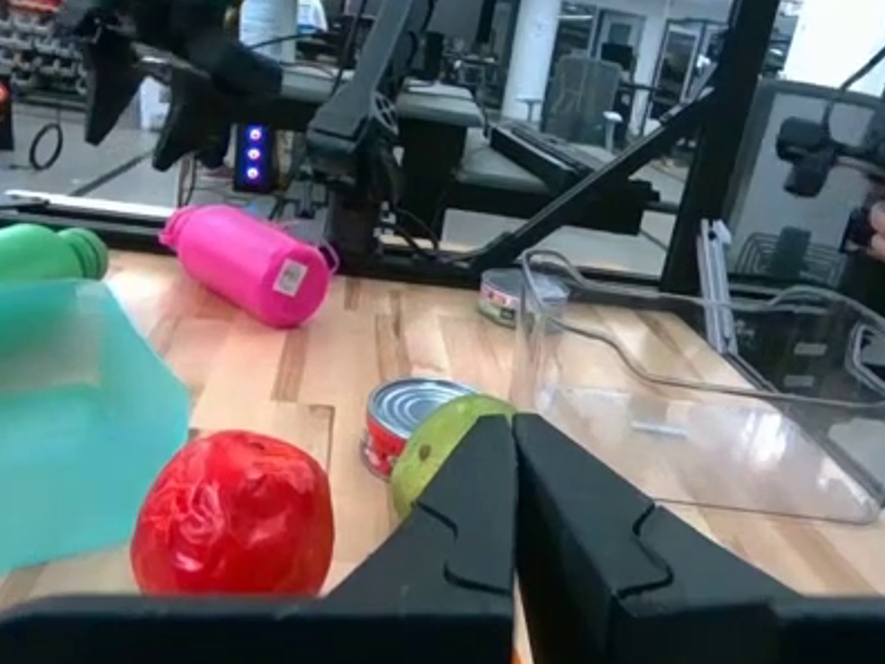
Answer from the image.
To point right at the apple @ [233, 535], I need to shift 0.09 metres left and 0.11 metres down.
Measured sideways from the fingers, the position of the can @ [403, 401] is 0.04 metres left.
